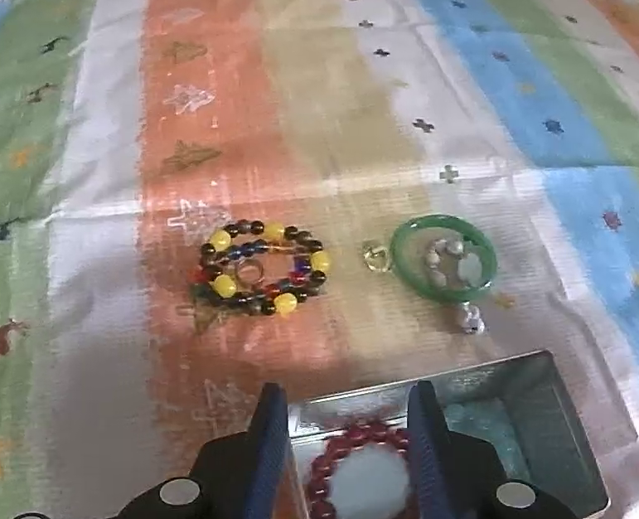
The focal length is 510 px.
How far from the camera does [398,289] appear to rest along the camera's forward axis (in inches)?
13.09

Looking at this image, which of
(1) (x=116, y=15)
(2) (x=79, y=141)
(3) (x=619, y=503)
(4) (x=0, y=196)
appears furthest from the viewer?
(1) (x=116, y=15)

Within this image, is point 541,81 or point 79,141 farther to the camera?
point 541,81

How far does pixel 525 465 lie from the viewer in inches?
10.08

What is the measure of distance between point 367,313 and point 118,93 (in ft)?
0.954

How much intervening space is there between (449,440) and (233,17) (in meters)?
0.503

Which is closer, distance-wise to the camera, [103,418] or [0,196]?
[103,418]

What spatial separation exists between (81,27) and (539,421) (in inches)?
21.51

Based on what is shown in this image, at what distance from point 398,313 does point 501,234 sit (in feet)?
0.361

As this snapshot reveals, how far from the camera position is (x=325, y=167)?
383mm

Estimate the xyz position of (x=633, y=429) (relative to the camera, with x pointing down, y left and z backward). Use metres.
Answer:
(0.111, -0.206, -0.277)

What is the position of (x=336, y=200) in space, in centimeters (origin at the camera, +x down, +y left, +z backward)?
(-4.3, -1.2, -36.7)

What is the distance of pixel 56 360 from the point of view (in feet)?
0.895

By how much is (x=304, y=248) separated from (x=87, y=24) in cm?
36.5

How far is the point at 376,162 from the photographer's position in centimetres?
38.9

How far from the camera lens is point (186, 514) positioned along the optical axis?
0.238 ft

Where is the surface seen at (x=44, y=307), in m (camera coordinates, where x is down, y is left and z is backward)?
(0.029, 0.176, -0.291)

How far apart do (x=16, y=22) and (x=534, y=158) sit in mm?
577

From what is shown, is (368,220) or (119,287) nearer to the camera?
(119,287)

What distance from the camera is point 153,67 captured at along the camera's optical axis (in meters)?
0.433

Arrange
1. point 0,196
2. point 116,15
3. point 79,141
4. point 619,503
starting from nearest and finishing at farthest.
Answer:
1. point 619,503
2. point 0,196
3. point 79,141
4. point 116,15

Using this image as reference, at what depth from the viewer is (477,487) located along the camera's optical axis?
0.078m

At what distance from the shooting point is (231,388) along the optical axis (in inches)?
10.98
